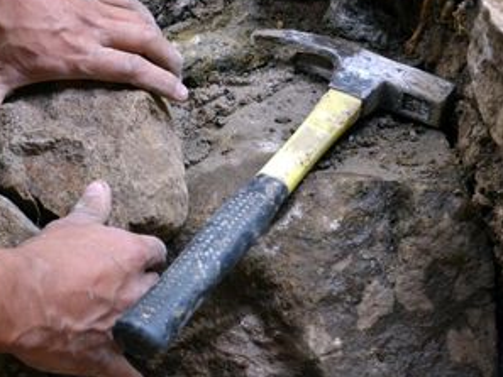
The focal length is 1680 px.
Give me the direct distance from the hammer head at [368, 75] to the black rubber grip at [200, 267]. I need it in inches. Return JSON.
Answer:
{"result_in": 9.7}
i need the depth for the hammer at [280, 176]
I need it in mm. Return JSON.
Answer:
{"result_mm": 1276}
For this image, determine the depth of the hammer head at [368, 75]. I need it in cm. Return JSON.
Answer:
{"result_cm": 134.6}
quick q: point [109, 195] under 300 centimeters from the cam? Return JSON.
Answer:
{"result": true}
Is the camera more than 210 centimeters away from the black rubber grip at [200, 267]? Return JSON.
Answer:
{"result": false}
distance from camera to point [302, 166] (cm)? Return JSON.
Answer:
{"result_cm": 129.0}
